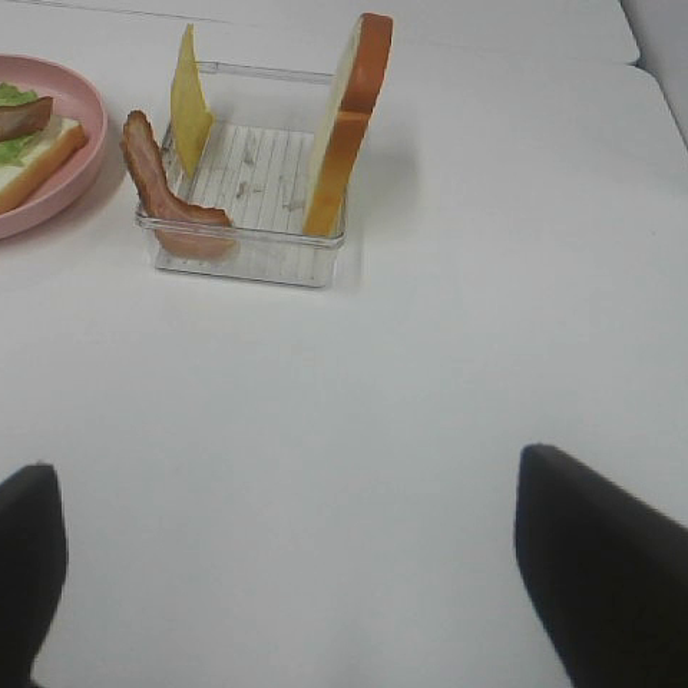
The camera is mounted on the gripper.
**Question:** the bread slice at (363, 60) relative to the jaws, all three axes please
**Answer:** 56 mm to the right, 63 mm up and 341 mm forward in the gripper frame.

